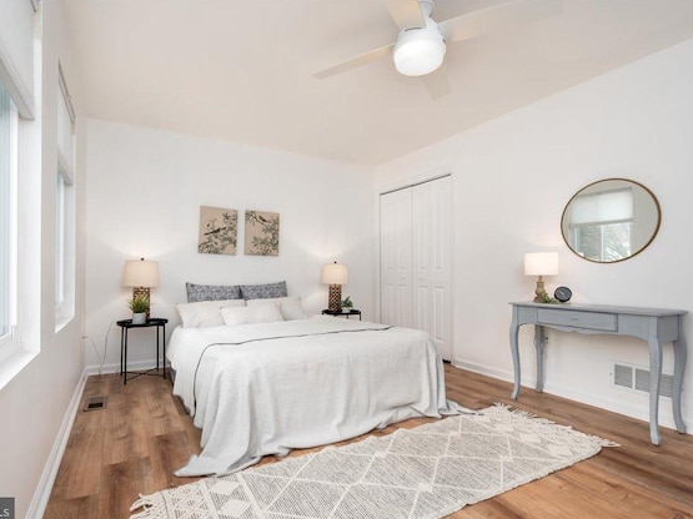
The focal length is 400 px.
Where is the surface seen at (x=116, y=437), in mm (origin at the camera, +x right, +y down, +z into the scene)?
(-1465, 1133, 2479)

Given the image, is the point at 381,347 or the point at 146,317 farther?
the point at 146,317

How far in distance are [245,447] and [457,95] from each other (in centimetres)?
321

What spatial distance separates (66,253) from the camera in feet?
10.2

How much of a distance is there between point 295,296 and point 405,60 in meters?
3.28

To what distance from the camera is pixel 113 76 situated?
10.3 feet

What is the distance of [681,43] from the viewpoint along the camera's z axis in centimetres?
286

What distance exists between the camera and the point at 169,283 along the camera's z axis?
433 centimetres

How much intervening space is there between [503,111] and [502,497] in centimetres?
335

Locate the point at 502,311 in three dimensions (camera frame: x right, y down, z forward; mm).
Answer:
(1538, 513, 4031)

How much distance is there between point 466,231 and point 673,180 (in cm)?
183

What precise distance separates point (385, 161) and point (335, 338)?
11.3 ft

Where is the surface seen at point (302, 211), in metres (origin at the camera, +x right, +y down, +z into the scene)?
(-0.59, -0.64, 5.31)

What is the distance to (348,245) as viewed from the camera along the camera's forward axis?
5695 millimetres

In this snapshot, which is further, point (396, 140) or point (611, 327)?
point (396, 140)

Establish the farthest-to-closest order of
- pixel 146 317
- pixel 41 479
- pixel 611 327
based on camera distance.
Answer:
pixel 146 317 > pixel 611 327 > pixel 41 479

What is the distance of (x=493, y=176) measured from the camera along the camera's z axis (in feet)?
13.6

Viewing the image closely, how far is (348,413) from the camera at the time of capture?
260 cm

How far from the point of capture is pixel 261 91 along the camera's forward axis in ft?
11.2

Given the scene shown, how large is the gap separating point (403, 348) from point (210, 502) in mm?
1620

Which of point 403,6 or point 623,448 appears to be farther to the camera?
point 623,448

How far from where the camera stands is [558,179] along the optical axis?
3604mm

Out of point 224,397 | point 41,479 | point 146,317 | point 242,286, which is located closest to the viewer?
point 41,479
